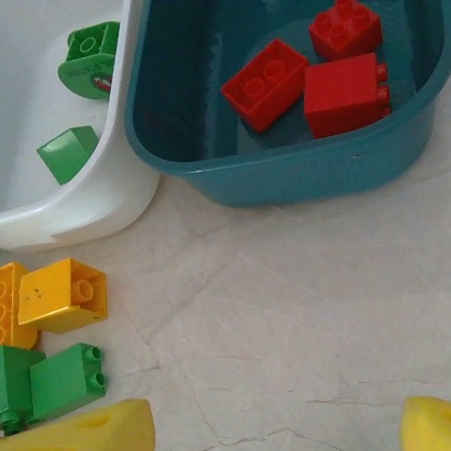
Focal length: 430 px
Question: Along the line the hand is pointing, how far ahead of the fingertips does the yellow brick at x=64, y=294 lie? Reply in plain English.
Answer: 0.140m along the approach axis.

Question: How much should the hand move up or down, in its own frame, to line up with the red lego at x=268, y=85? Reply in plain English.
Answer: Shift 0.055m up.

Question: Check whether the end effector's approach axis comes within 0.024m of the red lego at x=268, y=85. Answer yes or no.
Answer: No.

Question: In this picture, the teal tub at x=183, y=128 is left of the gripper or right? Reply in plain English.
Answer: Left, that's it.

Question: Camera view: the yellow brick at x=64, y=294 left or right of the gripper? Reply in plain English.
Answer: Left, that's it.

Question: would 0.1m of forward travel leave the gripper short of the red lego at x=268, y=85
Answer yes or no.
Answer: Yes.

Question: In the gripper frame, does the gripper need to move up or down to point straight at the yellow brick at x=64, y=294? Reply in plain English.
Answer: It's down.

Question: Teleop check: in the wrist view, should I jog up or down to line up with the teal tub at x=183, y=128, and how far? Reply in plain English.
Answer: 0.030m up in the wrist view.

